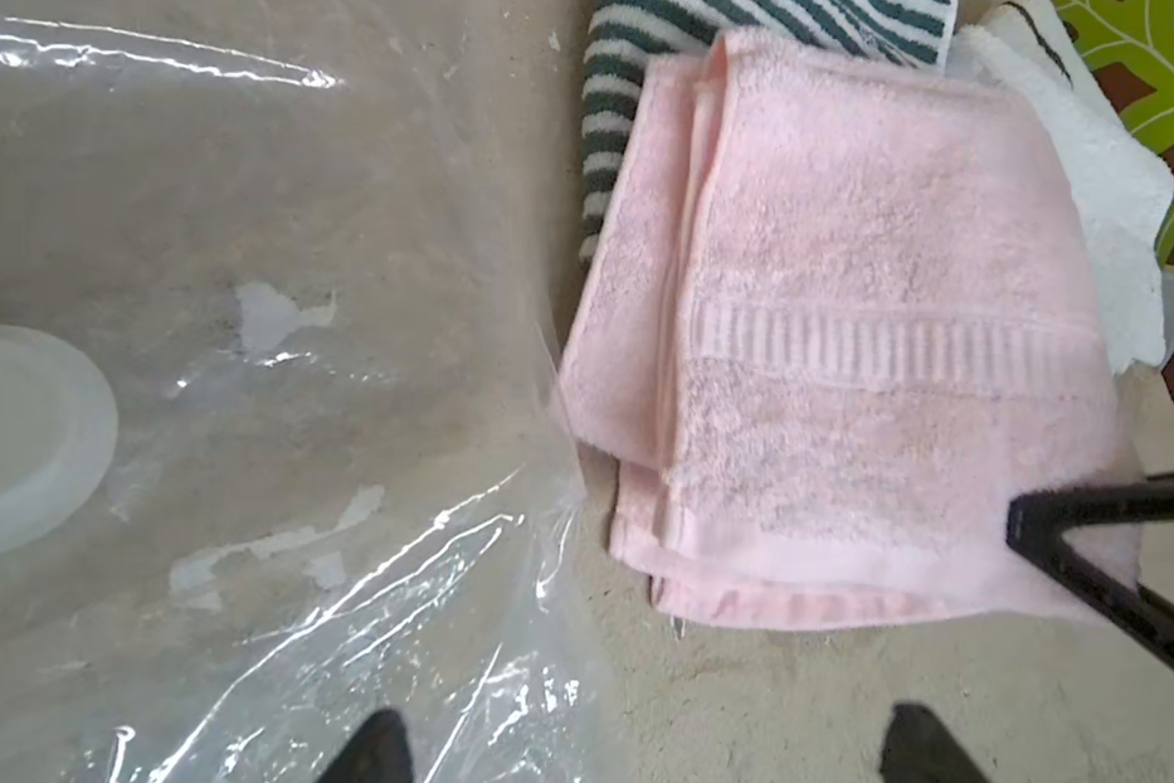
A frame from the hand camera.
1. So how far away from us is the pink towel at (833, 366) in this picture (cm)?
I'd estimate 28.3 cm.
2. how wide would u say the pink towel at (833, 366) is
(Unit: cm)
The pink towel at (833, 366): about 18.4 cm.
